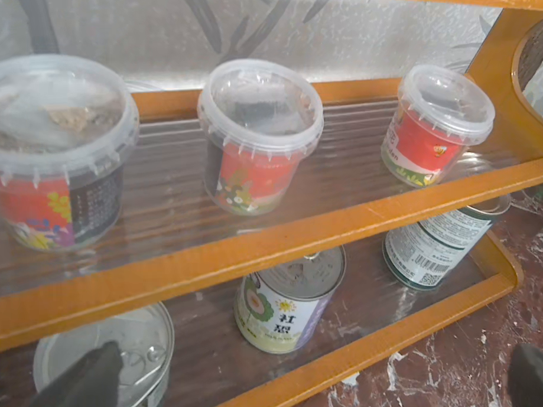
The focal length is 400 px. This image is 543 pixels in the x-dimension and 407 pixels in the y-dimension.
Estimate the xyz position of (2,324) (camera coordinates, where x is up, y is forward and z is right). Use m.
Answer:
(-0.044, 0.183, -0.108)

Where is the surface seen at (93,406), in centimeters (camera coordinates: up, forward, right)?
(-4.0, 9.6, -3.7)

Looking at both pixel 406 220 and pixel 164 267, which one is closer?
pixel 164 267

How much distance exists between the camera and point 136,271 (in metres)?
0.21

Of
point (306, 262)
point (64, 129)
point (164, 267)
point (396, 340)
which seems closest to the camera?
point (64, 129)

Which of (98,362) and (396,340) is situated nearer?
(98,362)

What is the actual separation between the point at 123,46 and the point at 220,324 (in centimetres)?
33.9

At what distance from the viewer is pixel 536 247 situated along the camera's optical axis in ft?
1.68

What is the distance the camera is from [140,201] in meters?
0.24

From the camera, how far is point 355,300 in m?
0.41

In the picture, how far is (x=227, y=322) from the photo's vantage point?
1.211 ft

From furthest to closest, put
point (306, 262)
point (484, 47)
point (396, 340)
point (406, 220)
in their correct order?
1. point (484, 47)
2. point (396, 340)
3. point (306, 262)
4. point (406, 220)

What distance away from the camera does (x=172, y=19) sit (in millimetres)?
494

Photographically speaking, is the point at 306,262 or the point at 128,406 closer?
the point at 128,406

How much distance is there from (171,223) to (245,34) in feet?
1.30

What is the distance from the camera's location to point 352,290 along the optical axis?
1.355 ft

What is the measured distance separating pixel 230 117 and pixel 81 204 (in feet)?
0.26

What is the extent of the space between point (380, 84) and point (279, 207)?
185 millimetres

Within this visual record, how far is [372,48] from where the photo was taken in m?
0.66

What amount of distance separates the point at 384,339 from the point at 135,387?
0.21 meters

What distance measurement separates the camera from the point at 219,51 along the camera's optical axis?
1.815 feet

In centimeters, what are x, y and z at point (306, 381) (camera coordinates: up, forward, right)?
(-12.8, 33.2, 3.0)

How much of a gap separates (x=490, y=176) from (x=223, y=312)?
0.839ft
